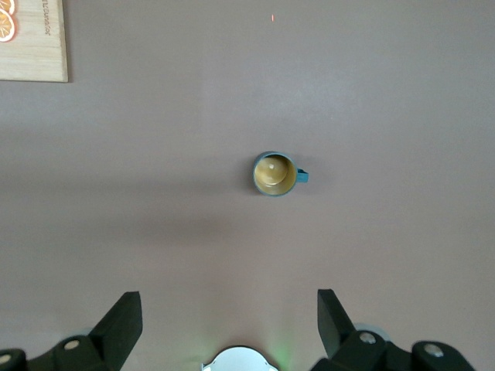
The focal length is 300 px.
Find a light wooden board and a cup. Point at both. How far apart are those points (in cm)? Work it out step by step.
Light wooden board: at (33, 57), depth ≈ 59.1 cm
Cup: at (275, 173), depth ≈ 63.0 cm
Gap across the image ≈ 53.7 cm
Depth gap = 63.0 - 59.1 = 3.9 cm
Straight-line distance = sqrt(gap across the image^2 + depth gap^2) = sqrt(53.7^2 + 3.9^2) = 53.8 cm
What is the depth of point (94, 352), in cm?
10.2
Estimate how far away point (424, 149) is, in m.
0.63
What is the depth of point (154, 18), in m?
0.59
